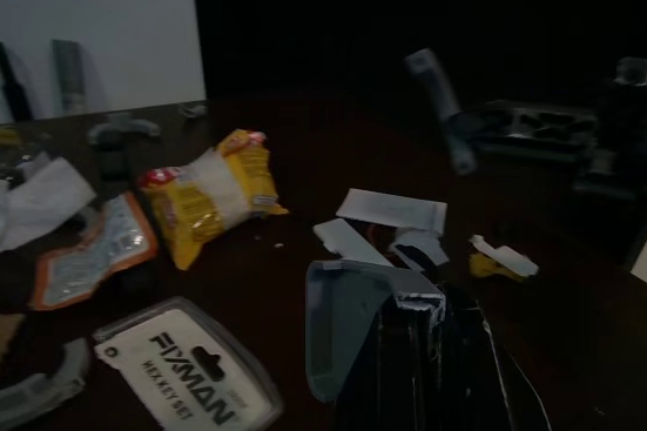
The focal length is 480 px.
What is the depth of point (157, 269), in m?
0.32
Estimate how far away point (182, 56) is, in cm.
64.6
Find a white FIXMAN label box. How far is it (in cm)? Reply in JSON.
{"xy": [190, 383], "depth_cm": 24.9}
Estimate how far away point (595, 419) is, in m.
0.25
